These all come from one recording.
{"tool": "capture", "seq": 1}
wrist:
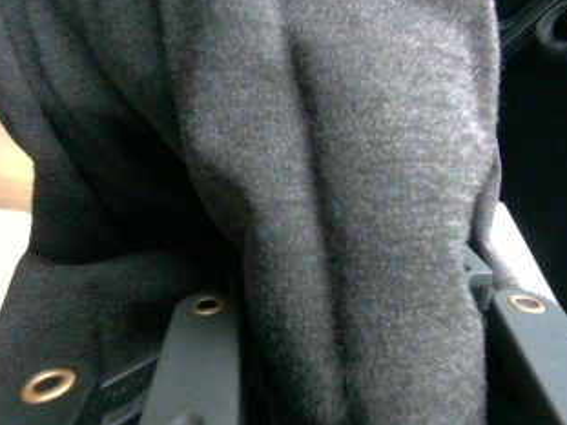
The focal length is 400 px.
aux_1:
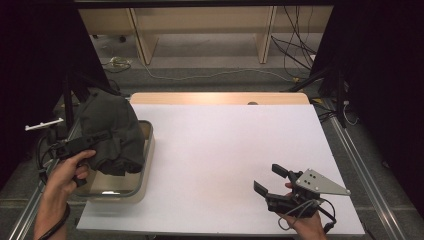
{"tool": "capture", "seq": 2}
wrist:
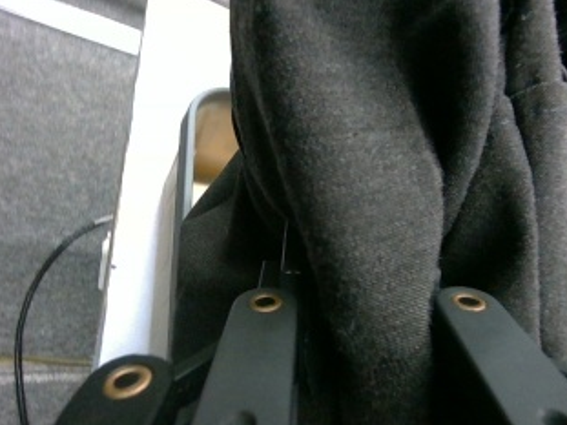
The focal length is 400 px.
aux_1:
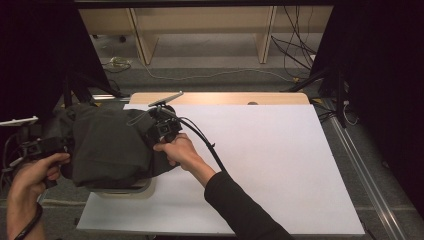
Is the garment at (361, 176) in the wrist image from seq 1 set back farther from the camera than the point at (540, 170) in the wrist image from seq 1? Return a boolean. false
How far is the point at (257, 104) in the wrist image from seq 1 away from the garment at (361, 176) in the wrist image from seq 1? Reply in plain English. Approximately 21 mm.
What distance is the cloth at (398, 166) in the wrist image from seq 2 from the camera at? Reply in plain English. 72 mm from the camera.
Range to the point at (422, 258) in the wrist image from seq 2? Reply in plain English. Approximately 71 mm.
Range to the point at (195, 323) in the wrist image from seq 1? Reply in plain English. Its depth is about 75 mm.
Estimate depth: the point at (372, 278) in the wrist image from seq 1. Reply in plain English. I'd say 62 mm.
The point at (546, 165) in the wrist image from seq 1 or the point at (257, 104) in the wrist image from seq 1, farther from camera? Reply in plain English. The point at (546, 165) in the wrist image from seq 1 is the farther one.
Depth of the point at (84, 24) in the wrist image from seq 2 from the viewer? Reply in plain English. It's 1138 mm away.
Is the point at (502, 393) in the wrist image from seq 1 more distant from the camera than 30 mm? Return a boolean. true
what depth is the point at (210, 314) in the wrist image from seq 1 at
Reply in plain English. It's about 77 mm away.
